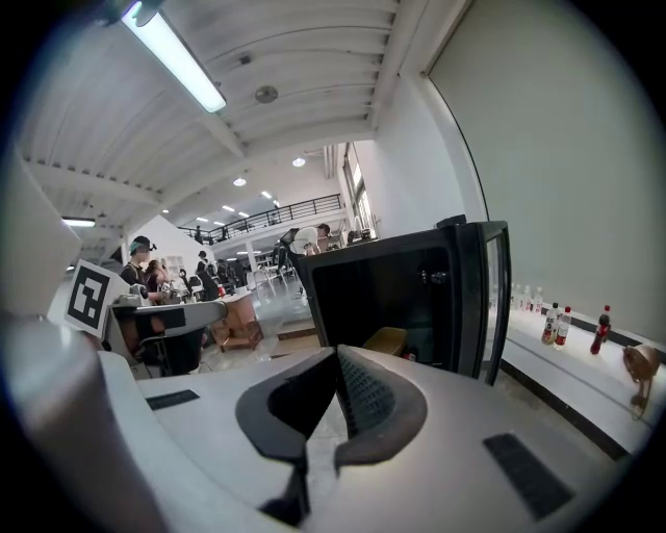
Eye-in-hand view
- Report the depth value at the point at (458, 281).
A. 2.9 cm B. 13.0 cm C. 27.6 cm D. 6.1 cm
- C
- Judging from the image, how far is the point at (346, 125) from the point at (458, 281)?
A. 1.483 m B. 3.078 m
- B
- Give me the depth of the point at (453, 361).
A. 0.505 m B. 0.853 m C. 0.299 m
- C
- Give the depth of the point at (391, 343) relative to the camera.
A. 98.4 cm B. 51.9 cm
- B
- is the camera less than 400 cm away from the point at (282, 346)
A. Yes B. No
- A
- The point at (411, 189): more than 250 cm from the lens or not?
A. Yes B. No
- B
